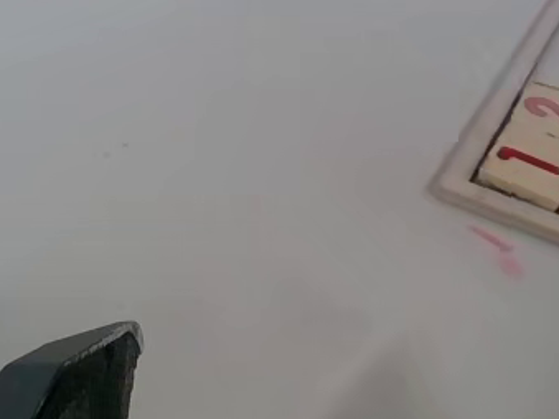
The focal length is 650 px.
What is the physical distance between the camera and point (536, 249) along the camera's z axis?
0.185 m

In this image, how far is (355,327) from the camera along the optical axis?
0.158 metres

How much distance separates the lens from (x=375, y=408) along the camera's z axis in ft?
0.459

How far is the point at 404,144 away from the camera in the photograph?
222 millimetres

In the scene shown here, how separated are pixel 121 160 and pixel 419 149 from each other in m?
0.097

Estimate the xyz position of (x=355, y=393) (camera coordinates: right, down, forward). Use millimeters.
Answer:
(17, 41, 143)

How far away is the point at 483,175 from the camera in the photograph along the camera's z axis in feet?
0.669

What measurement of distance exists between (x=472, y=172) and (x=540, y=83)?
2.82 inches

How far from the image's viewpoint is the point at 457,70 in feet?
0.873

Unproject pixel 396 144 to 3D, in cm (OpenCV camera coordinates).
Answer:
(4.0, -2.2, 22.2)

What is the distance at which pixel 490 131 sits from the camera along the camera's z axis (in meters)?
0.228

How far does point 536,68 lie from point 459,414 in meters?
0.178

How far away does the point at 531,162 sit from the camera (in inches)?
8.17

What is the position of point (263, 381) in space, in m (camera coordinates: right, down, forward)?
(-0.004, 0.039, 0.143)

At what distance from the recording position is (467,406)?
0.142 meters
